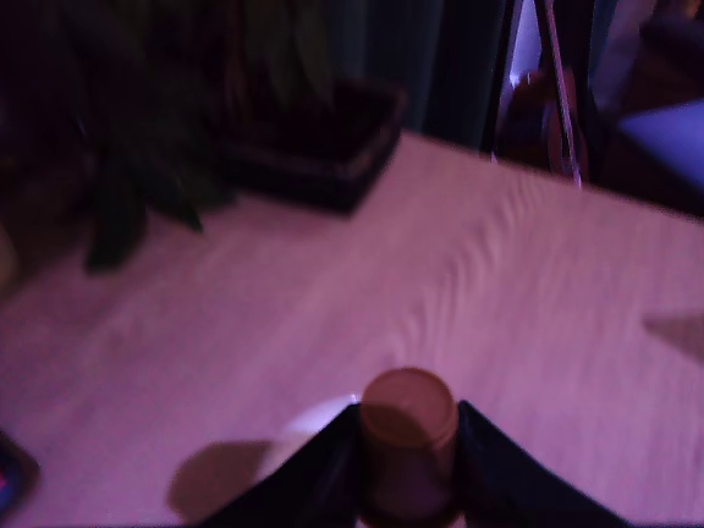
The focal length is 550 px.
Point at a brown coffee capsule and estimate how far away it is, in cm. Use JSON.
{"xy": [408, 412], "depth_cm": 10.6}
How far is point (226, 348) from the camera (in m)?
0.321
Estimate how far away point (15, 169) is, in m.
0.393
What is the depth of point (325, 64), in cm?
38.3
